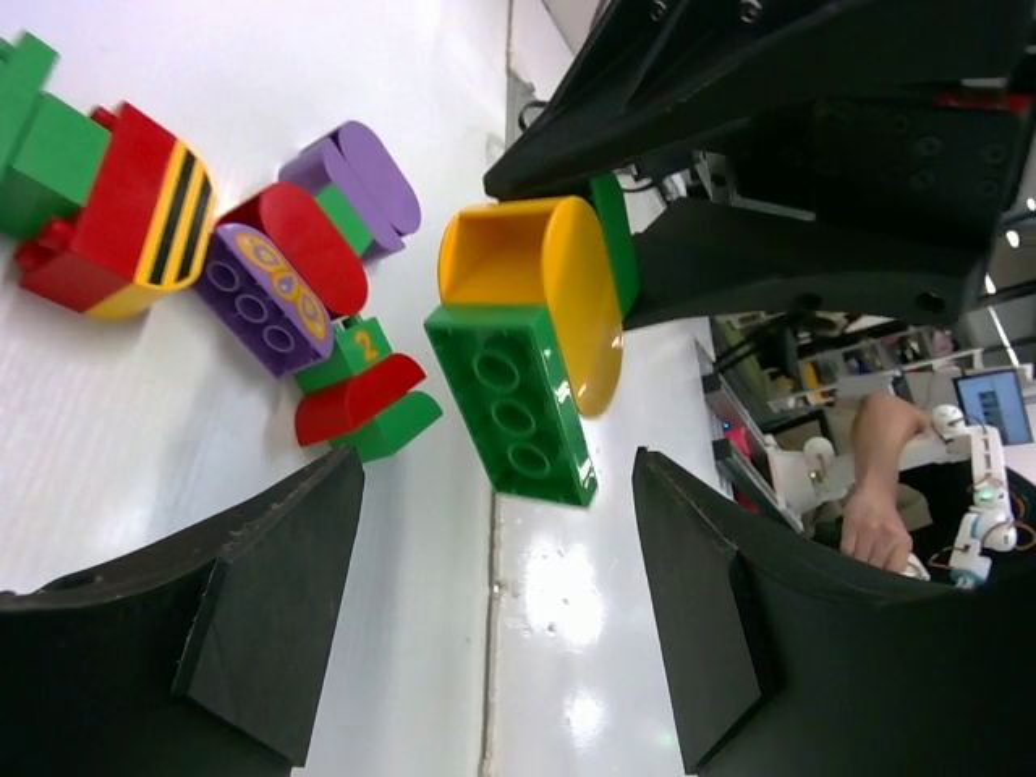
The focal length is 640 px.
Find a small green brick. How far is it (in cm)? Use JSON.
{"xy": [332, 201], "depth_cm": 28.8}
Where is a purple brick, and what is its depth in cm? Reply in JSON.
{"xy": [250, 284], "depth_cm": 24.3}
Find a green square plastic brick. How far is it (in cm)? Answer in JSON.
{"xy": [497, 355], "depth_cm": 14.7}
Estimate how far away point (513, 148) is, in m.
0.175
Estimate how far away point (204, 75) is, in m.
0.282
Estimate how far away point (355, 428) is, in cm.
26.3
